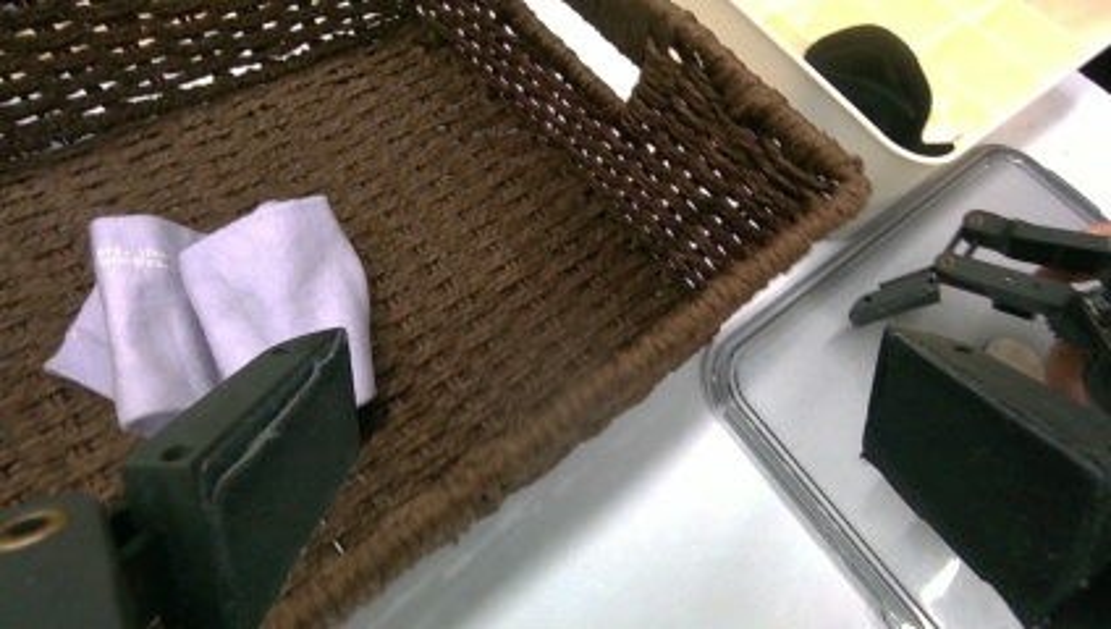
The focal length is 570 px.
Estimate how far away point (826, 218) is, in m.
0.164
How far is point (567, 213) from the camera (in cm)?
28.8
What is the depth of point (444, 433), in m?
0.233
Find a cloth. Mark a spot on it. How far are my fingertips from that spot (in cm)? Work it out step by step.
Where the fingertips would meet: pixel (605, 352), depth ≈ 11.4 cm
Cloth: pixel (224, 300), depth ≈ 20.4 cm
Ahead = object depth - fingertip depth = 20.4 - 11.4 = 9.0 cm
Right of the fingertips ≈ -12.9 cm
Down from the fingertips ≈ -1.3 cm
Distance = sqrt(ahead^2 + right^2 + down^2) = sqrt(9.0^2 + (-12.9)^2 + (-1.3)^2) = 15.8 cm
